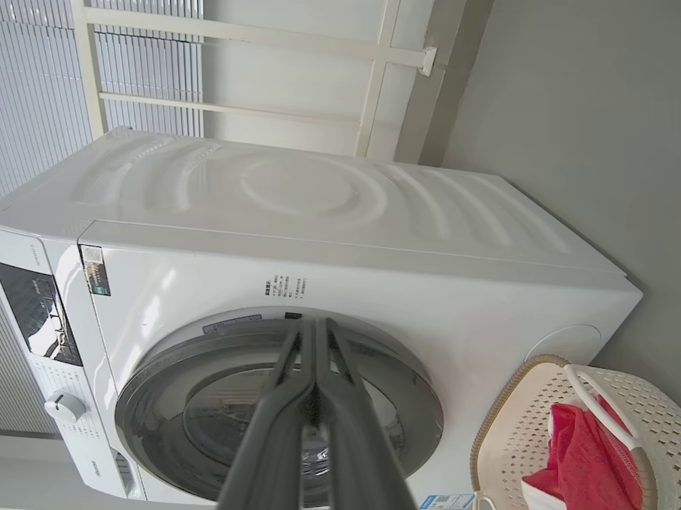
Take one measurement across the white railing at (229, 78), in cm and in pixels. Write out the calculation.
Physical size ~ 83.5 cm
Edge pixels: (82, 78), (383, 78)
Size in pixels = 383 - 82 = 301 px
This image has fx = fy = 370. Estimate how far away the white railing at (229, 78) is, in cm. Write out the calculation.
Depth = focal length * physical size / size in pixels = 370 * 83.5 / 301 = 102.6 cm
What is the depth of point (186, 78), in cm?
110.7
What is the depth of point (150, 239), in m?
0.407
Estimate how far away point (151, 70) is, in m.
1.096
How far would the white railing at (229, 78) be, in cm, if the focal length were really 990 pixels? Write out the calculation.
Depth = focal length * physical size / size in pixels = 990 * 83.5 / 301 = 274.6 cm
